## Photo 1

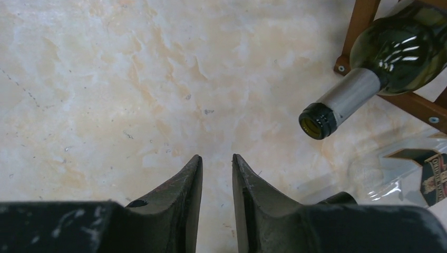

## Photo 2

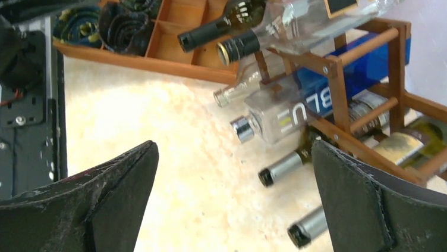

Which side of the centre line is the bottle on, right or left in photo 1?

right

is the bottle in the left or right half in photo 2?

right

